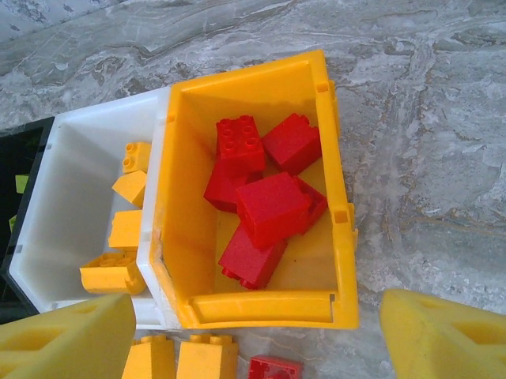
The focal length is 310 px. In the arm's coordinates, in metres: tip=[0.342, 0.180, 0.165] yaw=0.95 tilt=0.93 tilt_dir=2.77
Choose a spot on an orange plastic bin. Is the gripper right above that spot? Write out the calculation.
Orange plastic bin: pixel (310, 291)
Where the gripper would land: (317, 321)
Error right in the picture ~ -0.002 m
Error up in the picture ~ 0.016 m
Picture right, in the arm's axes = (cos(yaw), sin(yaw)) = (cos(0.95), sin(0.95)) = (0.582, 0.813)
Picture up, in the arm's axes = (-sin(yaw), cos(yaw)) = (-0.813, 0.582)
Move = error right * picture right + error up * picture up = -0.002 * (0.582, 0.813) + 0.016 * (-0.813, 0.582) = (-0.014, 0.008) m
Goal = tip + move = (0.342, 0.180) + (-0.014, 0.008) = (0.328, 0.188) m
Distance to move = sqrt((-0.014)**2 + 0.008**2) = 0.016 m
Lined up (within 0.02 m)? 0.016 < 0.02, so yes
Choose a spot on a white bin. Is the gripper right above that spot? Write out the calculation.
White bin: pixel (73, 207)
Where the gripper would land: (317, 321)
Error right in the picture ~ -0.202 m
Error up in the picture ~ 0.099 m
Picture right, in the arm's axes = (cos(yaw), sin(yaw)) = (cos(0.95), sin(0.95)) = (0.582, 0.813)
Picture up, in the arm's axes = (-sin(yaw), cos(yaw)) = (-0.813, 0.582)
Move = error right * picture right + error up * picture up = -0.202 * (0.582, 0.813) + 0.099 * (-0.813, 0.582) = (-0.198, -0.107) m
Goal = tip + move = (0.342, 0.180) + (-0.198, -0.107) = (0.144, 0.073) m
Distance to move = sqrt((-0.198)**2 + (-0.107)**2) = 0.225 m
Lined up (within 0.02 m)? 0.225 >= 0.02, so no
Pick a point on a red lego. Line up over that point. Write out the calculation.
Red lego: pixel (292, 145)
Where the gripper would land: (317, 321)
Error right in the picture ~ -0.005 m
Error up in the picture ~ 0.127 m
Picture right, in the arm's axes = (cos(yaw), sin(yaw)) = (cos(0.95), sin(0.95)) = (0.582, 0.813)
Picture up, in the arm's axes = (-sin(yaw), cos(yaw)) = (-0.813, 0.582)
Move = error right * picture right + error up * picture up = -0.005 * (0.582, 0.813) + 0.127 * (-0.813, 0.582) = (-0.106, 0.070) m
Goal = tip + move = (0.342, 0.180) + (-0.106, 0.070) = (0.236, 0.250) m
Distance to move = sqrt((-0.106)**2 + 0.070**2) = 0.127 m
Lined up to begin with (within 0.02 m)? 0.127 >= 0.02, so no
